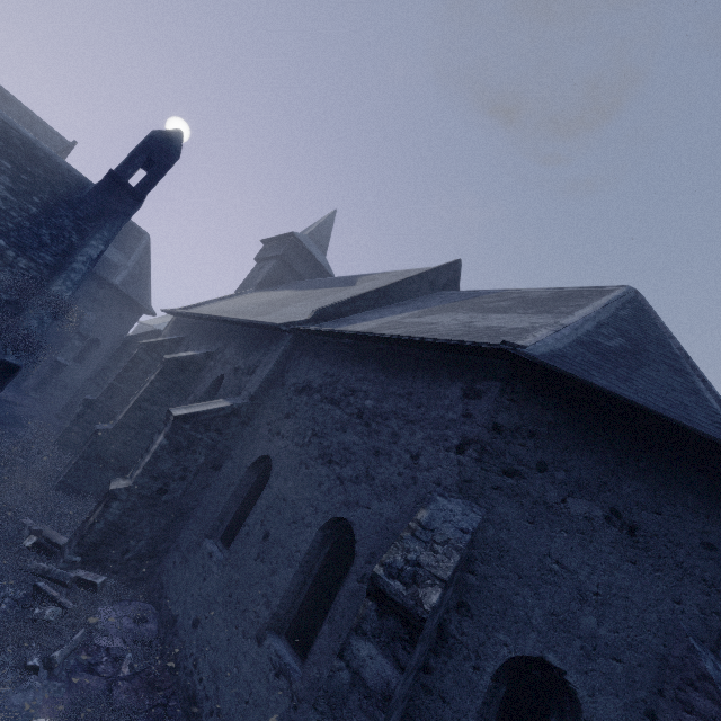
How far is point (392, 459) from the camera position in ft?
19.0

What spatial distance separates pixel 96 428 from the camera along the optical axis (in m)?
10.9

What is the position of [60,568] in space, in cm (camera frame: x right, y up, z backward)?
(-592, -410, -711)

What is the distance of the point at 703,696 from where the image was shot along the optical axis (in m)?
3.76

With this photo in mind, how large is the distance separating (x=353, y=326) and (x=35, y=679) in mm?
8126

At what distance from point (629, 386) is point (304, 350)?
270 inches

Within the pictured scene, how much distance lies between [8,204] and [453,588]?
47.4ft

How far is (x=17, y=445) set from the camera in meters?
11.1

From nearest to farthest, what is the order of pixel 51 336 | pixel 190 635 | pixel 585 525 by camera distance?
pixel 585 525 < pixel 190 635 < pixel 51 336

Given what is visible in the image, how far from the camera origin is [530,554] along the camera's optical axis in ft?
15.0

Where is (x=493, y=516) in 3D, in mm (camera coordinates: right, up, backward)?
(1755, -2051, -4738)

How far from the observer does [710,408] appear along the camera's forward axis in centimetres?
536

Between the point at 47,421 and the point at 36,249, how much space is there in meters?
10.1

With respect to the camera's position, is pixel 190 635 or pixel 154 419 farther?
pixel 154 419

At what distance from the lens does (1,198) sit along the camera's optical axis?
1013 cm

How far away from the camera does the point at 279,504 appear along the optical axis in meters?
6.84

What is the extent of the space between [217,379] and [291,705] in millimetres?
8472

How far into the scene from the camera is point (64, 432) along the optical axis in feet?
45.0

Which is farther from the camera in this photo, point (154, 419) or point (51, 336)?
point (51, 336)

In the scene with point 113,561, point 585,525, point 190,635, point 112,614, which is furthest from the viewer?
point 113,561

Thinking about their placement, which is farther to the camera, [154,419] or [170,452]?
[154,419]

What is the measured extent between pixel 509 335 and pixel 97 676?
8.60 metres

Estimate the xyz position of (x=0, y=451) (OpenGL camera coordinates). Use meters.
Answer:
(-10.88, -2.74, -10.90)
